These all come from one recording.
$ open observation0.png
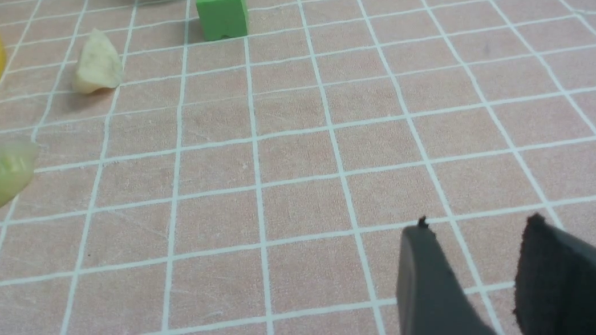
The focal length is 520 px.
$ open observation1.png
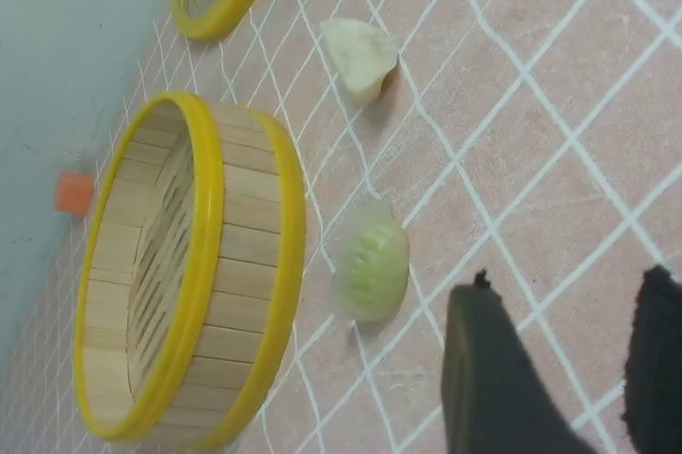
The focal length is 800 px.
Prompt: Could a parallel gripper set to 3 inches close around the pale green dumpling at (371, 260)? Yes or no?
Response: Yes.

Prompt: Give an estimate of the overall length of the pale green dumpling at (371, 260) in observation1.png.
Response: About 2.4 inches.

